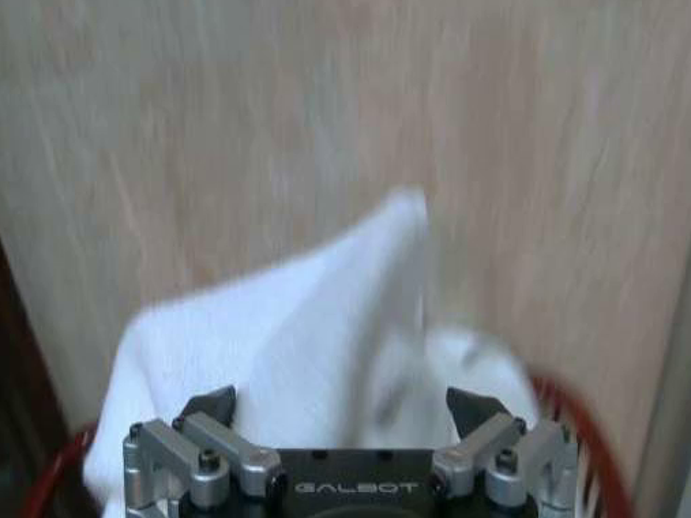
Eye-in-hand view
<question>From this vantage point, how far off is the point at (676,52)? Use cm. Roughly is fine.</question>
<answer>26</answer>
<question>Depth to the point at (603,356), please. Use cm. Roughly is fine.</question>
<answer>33</answer>
<question>how far away is the point at (578,386) from the camera in this shot
Use cm. Roughly is fine.</question>
<answer>34</answer>
